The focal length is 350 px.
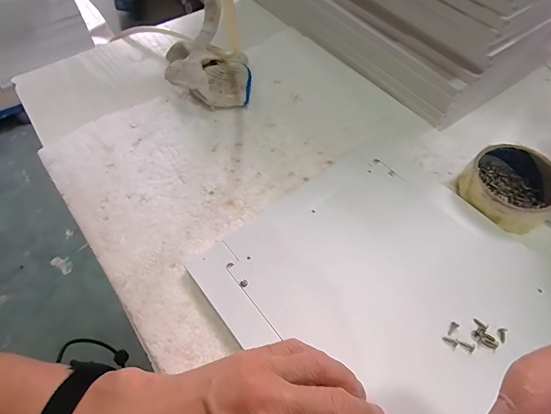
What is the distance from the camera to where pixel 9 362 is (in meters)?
0.268

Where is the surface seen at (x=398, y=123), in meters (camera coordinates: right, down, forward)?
(0.153, -0.103, 0.435)

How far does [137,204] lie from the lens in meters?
0.367

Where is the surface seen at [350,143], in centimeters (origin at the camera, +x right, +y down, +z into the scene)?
(8.8, -7.4, 41.1)

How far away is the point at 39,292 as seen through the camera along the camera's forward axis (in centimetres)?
122.9

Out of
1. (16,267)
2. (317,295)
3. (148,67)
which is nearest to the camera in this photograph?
(317,295)

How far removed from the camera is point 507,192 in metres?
0.369

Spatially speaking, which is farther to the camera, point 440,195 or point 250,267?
point 440,195

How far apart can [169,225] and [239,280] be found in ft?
0.326

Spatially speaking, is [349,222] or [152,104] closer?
[349,222]

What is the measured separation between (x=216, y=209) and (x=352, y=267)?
147 mm

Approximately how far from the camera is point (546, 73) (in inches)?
20.26

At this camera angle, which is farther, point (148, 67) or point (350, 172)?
point (148, 67)

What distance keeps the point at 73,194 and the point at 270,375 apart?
291mm

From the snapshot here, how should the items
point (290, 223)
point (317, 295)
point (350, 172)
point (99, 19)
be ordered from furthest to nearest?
point (99, 19)
point (350, 172)
point (290, 223)
point (317, 295)

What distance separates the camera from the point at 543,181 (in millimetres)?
354

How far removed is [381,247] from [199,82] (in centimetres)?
28.5

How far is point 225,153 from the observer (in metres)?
0.404

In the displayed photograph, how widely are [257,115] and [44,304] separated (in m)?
1.167

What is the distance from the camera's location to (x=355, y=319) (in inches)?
11.78

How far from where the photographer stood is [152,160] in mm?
400

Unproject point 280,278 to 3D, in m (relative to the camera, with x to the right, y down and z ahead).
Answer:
(0.004, 0.064, 0.315)

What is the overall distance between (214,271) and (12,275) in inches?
51.86
